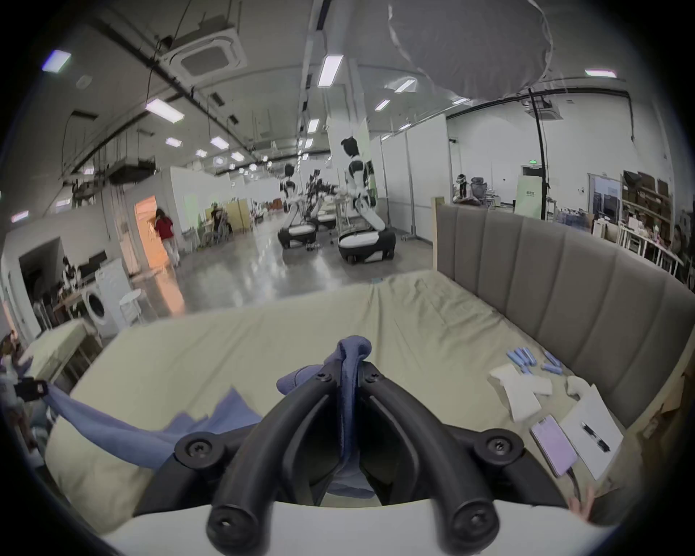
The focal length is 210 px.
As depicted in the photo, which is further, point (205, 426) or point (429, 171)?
point (429, 171)

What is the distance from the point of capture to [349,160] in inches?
84.86

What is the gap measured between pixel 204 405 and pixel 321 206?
4985 mm

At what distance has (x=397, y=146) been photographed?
3.004m

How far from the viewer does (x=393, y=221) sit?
4027mm

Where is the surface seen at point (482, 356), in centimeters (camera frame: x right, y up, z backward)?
(37.3, -21.6, -46.4)

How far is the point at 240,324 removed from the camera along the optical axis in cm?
77.0

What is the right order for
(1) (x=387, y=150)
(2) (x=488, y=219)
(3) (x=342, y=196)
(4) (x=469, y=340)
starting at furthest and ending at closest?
(1) (x=387, y=150) → (3) (x=342, y=196) → (2) (x=488, y=219) → (4) (x=469, y=340)

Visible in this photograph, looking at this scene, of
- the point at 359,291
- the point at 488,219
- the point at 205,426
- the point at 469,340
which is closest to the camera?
the point at 205,426

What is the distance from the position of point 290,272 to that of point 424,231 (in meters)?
2.103

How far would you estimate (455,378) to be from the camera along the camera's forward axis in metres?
0.427

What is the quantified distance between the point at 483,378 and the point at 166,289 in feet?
14.822

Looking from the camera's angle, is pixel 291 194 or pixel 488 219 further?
pixel 291 194

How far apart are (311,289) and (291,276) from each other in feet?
1.883

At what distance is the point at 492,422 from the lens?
0.291 metres

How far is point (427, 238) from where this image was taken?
2978mm

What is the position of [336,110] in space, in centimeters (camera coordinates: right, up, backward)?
(-30.9, 484.2, -465.3)

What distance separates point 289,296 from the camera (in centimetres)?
207.9

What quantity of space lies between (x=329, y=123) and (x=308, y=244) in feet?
13.434

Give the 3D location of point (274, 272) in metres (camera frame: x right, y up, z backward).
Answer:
(-1.037, 0.090, -2.829)

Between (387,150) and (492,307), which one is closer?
(492,307)

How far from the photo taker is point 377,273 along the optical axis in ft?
7.513

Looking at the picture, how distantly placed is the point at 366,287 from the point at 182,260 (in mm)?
6392
